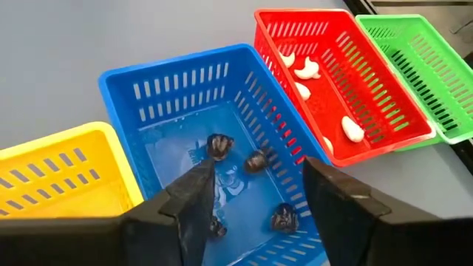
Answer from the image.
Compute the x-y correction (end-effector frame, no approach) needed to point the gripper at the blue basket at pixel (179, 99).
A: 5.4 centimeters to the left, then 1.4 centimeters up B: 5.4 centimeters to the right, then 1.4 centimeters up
A
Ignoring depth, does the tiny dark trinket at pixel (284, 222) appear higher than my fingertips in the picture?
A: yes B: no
B
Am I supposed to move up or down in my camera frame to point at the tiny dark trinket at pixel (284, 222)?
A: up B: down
B
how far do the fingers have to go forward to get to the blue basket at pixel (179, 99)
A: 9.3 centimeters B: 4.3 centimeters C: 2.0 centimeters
A
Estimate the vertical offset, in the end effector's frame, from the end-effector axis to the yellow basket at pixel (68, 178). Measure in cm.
1.9 centimeters down
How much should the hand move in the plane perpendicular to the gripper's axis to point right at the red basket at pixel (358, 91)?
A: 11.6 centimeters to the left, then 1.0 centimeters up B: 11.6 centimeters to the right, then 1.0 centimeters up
B
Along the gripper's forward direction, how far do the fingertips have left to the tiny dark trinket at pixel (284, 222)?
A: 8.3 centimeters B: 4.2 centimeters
B
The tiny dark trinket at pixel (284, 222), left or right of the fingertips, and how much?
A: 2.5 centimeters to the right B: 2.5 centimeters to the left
A
